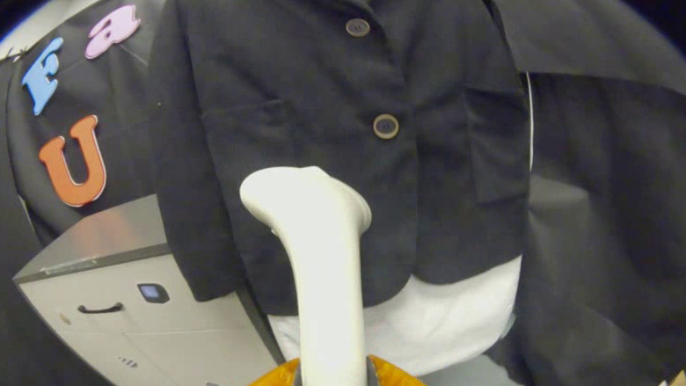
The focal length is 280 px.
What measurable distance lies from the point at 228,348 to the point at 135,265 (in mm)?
194

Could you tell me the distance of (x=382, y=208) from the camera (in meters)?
0.269

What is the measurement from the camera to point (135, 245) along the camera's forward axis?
10.92 inches

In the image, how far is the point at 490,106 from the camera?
260 mm

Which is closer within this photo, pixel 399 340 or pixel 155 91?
pixel 155 91

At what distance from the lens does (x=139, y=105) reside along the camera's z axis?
0.593 m

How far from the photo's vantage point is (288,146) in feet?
0.807

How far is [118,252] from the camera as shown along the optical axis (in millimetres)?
265

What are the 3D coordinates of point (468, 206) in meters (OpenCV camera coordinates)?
(0.131, 0.011, 0.277)

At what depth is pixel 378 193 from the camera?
26.7 centimetres

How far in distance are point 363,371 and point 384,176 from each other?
19.7 cm

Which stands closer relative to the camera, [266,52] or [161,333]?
[266,52]

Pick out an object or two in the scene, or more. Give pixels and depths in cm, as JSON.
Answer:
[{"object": "steamer", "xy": [322, 313], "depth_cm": 11.8}, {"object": "grey cabinet", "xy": [138, 313], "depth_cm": 29.0}, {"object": "white shirt", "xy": [438, 325], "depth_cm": 29.8}]

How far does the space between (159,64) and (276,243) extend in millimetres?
254

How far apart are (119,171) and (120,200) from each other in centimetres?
10.4

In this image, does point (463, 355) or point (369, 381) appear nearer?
point (369, 381)

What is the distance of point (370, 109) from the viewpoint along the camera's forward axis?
0.250 metres

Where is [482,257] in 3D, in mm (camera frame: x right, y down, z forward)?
(161, 78, 290)
